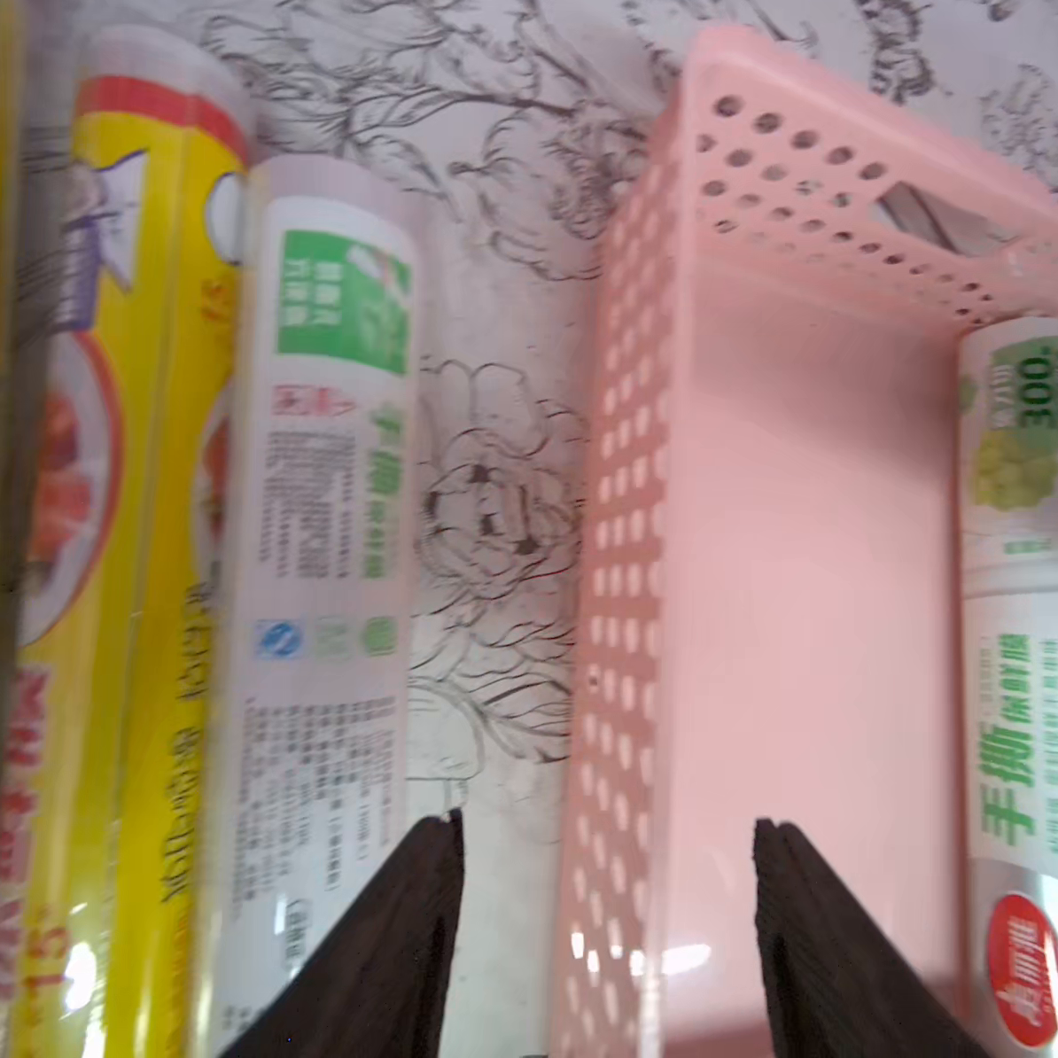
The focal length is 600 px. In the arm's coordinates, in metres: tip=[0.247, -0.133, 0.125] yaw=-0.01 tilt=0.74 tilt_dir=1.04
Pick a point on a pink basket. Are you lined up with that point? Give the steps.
Pink basket: pixel (766, 679)
Going straight down, the gripper lands at: (472, 728)
Gap right in the picture ≈ 0.118 m
Gap up in the picture ≈ 0.010 m
Picture right, in the arm's axes = (cos(yaw), sin(yaw)) = (cos(-0.01), sin(-0.01)) = (1.000, -0.010)
Picture up, in the arm's axes = (-sin(yaw), cos(yaw)) = (0.010, 1.000)
Move = gap right × picture right + gap up × picture up = 0.118 × (1.000, -0.010) + 0.010 × (0.010, 1.000) = (0.118, 0.009) m
New position = tip + move = (0.247, -0.133) + (0.118, 0.009) = (0.365, -0.124) m
Length of the move = √(0.118² + 0.009²) = 0.118 m
Lined up (within 0.02 m)? 0.118 ≥ 0.02, so no
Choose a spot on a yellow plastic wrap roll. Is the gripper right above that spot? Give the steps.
Yellow plastic wrap roll: pixel (87, 930)
Going straight down, the gripper lands at: (472, 728)
Gap right in the picture ≈ -0.088 m
Gap up in the picture ≈ -0.028 m
Picture right, in the arm's axes = (cos(yaw), sin(yaw)) = (cos(-0.01), sin(-0.01)) = (1.000, -0.010)
Picture up, in the arm's axes = (-sin(yaw), cos(yaw)) = (0.010, 1.000)
Move = gap right × picture right + gap up × picture up = -0.088 × (1.000, -0.010) + (-0.028) × (0.010, 1.000) = (-0.088, -0.027) m
New position = tip + move = (0.247, -0.133) + (-0.088, -0.027) = (0.159, -0.160) m
Length of the move = √((-0.088)² + (-0.027)²) = 0.092 m
Lined up (within 0.02 m)? 0.092 ≥ 0.02, so no
